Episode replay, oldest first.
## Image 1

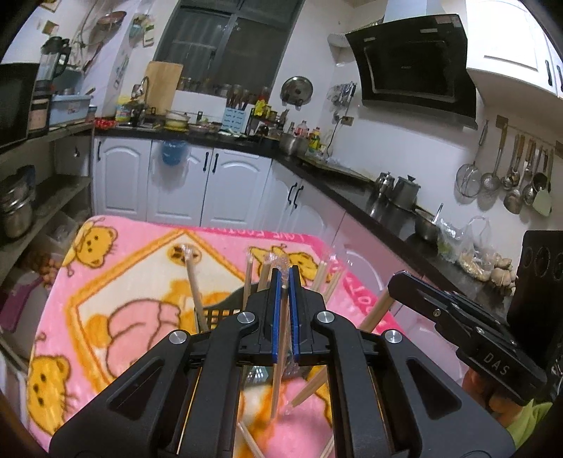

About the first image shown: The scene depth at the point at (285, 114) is 179.7 cm.
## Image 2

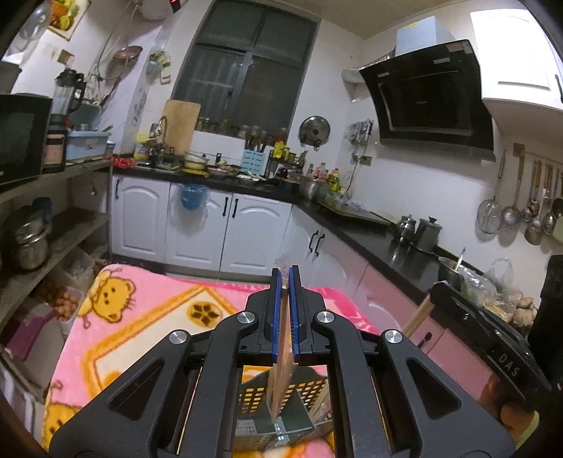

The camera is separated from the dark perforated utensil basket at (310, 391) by 26.0 cm.
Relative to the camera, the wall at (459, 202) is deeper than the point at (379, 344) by 79.1 cm.
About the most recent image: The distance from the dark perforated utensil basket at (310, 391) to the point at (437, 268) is 77.2 cm.
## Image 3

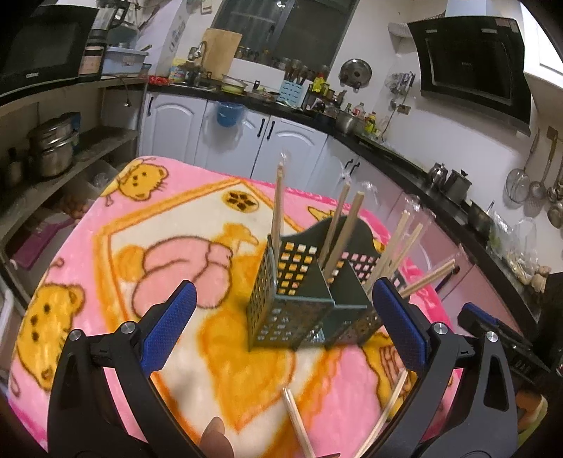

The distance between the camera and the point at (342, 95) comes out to 163.8 cm.
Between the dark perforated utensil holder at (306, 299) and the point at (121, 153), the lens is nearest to the dark perforated utensil holder at (306, 299).
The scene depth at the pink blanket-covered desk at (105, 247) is 25.6 cm.
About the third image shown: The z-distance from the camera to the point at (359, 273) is 28.3 cm.
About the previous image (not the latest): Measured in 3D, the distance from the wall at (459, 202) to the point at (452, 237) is 18.6 cm.
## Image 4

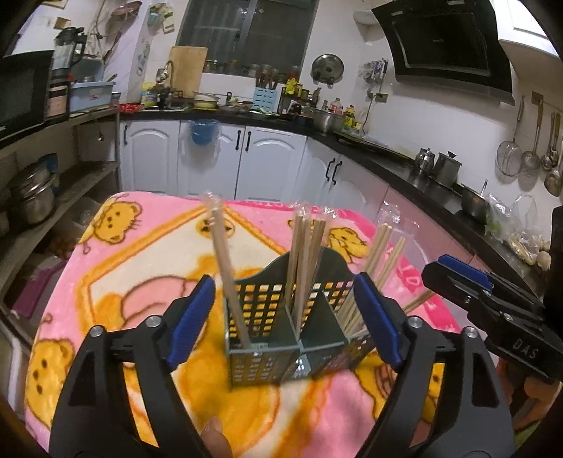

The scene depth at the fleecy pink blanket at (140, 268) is 31.9 cm.
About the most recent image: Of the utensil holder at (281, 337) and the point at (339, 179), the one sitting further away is the point at (339, 179).
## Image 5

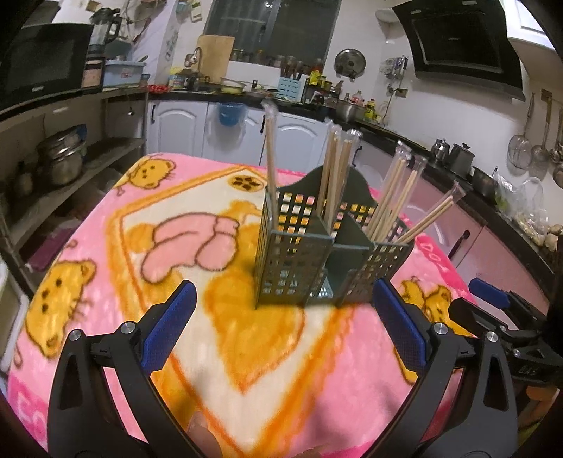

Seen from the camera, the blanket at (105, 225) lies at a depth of 28.0 cm.
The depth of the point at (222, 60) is 139.3 cm.
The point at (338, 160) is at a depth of 23.1 cm.
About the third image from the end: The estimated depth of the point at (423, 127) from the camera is 118.3 cm.
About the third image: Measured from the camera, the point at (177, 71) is 127.1 cm away.
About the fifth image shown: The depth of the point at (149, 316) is 7.2 cm.
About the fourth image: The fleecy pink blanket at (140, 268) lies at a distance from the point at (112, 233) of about 13.7 cm.
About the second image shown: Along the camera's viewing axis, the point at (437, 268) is 72.7 cm out.
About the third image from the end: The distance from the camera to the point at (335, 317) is 22.0 cm.
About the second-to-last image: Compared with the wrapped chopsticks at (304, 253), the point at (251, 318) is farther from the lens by 4.1 cm.
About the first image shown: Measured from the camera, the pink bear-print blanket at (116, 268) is 37.1 cm away.
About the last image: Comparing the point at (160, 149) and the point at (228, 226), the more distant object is the point at (160, 149).
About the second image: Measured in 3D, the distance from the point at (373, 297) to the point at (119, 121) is 191.0 cm.
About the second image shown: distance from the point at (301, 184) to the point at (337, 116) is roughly 93.6 cm
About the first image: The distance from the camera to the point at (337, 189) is 86.1 cm.
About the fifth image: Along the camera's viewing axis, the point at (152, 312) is 7.5 cm out.
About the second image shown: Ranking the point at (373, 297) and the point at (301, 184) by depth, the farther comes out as the point at (301, 184).
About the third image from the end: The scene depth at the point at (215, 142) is 129.2 cm.
